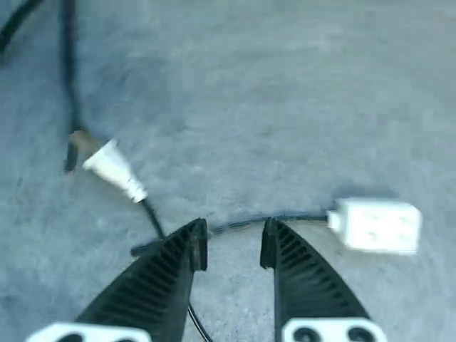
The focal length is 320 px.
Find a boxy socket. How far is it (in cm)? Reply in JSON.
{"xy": [375, 226], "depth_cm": 21.2}
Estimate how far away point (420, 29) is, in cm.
22.7
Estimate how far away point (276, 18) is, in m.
0.214
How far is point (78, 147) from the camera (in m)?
0.203
